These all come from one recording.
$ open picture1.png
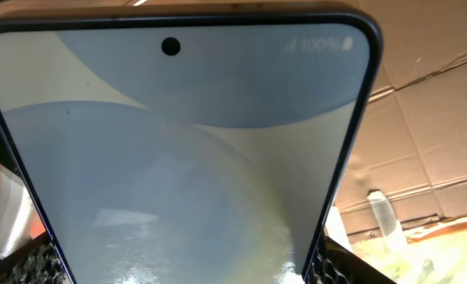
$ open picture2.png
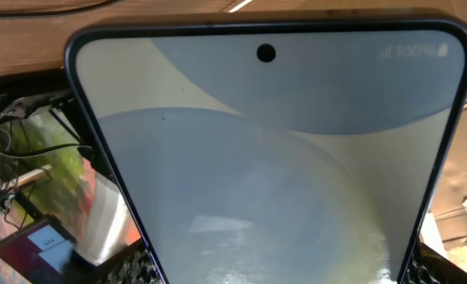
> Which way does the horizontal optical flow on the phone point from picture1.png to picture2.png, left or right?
right
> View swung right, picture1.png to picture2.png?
no
